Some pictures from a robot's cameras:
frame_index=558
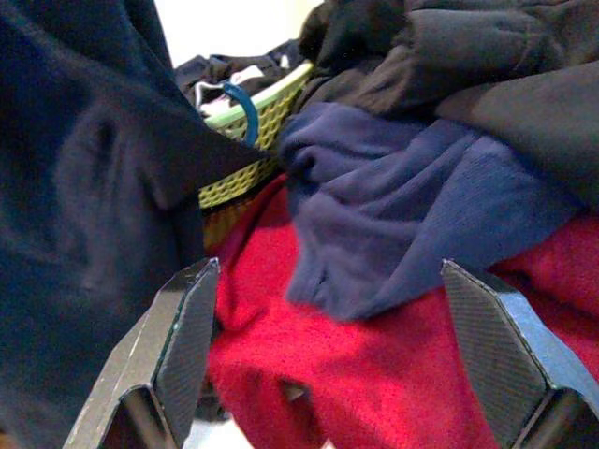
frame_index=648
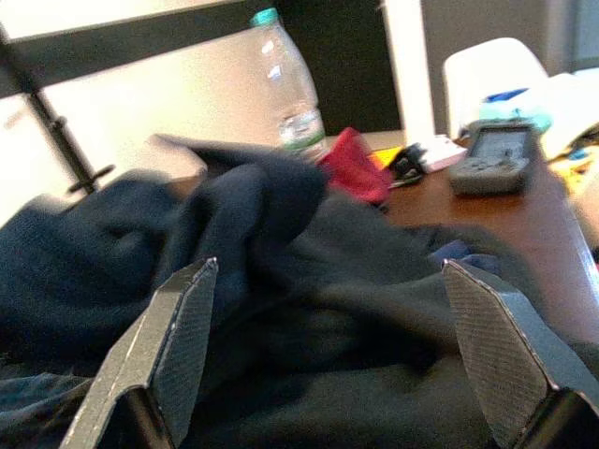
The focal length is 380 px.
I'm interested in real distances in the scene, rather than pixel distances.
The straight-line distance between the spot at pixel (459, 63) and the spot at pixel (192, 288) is 47.1 inches.
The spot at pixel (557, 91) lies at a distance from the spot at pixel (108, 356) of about 51.0 inches.
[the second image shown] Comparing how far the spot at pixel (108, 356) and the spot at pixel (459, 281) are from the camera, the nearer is the spot at pixel (108, 356).
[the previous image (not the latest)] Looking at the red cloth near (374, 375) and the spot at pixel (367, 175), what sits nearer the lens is the red cloth near (374, 375).
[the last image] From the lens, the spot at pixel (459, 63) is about 42.6 inches away.
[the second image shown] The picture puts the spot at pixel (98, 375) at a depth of 2.7 inches.
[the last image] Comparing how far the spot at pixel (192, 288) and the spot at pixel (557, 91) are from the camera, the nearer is the spot at pixel (192, 288).
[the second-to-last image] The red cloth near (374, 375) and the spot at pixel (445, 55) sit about 5.4 inches from each other.
